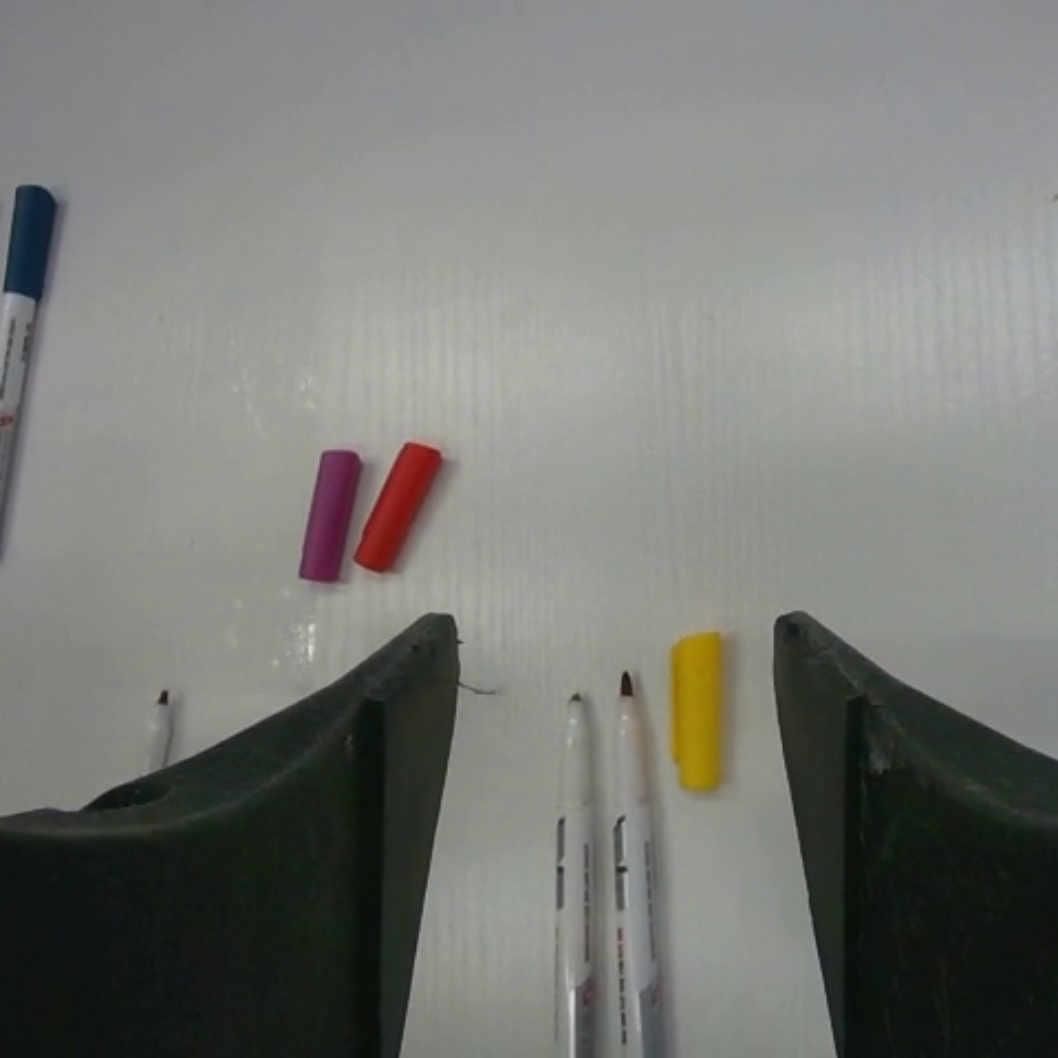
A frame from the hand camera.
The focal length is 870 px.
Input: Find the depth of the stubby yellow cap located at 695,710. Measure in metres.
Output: 0.230 m.
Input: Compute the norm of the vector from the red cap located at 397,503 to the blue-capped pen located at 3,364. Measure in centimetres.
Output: 17.5 cm.
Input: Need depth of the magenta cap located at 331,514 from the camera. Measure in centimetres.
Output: 26.8 cm.
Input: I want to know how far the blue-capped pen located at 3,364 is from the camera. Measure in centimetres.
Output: 31.3 cm.
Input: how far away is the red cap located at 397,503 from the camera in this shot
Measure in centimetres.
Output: 26.2 cm.
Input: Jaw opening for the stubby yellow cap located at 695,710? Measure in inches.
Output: 0.6 in.
